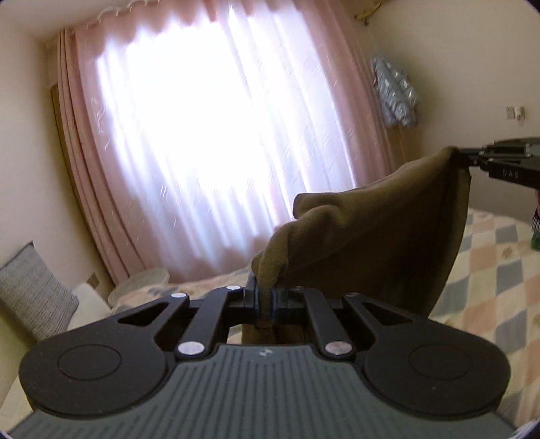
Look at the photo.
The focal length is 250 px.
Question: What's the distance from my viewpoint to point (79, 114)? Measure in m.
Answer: 1.53 m

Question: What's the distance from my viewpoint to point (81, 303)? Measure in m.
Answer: 1.04 m

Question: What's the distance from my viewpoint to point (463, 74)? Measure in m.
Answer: 1.42 m

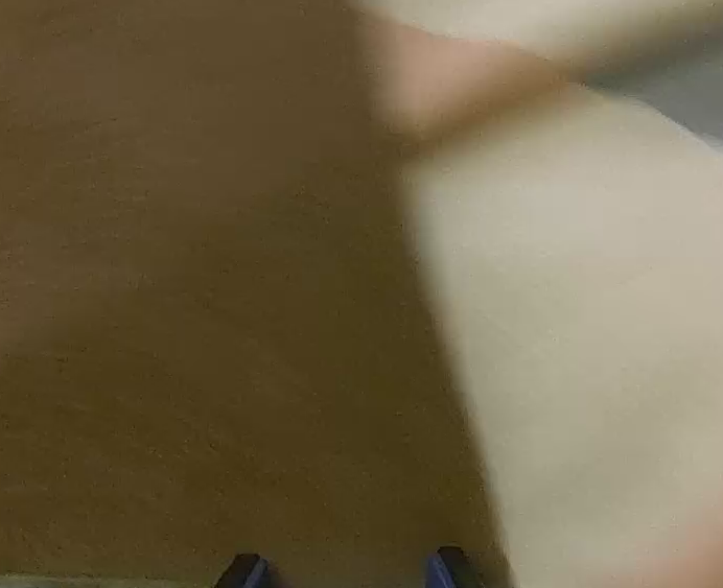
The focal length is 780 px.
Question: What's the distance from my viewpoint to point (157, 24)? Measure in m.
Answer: 0.21 m

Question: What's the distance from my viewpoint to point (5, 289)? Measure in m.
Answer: 0.18 m

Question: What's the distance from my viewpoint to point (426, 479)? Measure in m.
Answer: 0.15 m

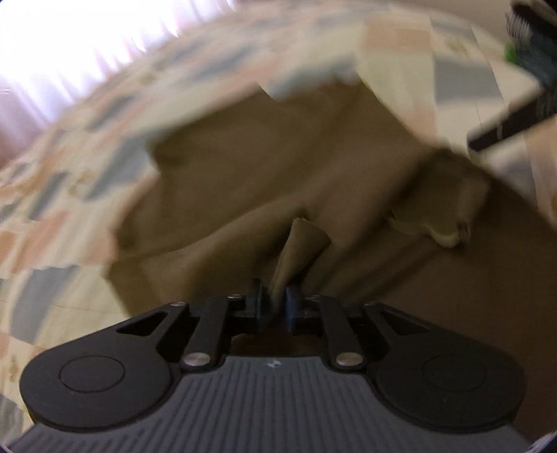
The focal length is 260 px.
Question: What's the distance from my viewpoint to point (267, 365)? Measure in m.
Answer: 0.06 m

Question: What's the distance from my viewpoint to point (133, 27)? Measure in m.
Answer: 1.01 m

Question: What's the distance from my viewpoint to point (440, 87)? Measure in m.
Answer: 0.27 m

